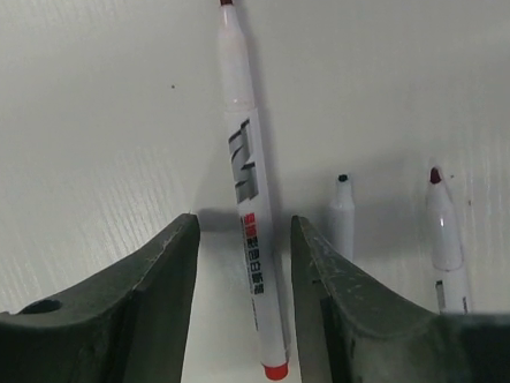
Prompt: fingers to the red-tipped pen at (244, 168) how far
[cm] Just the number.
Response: 2

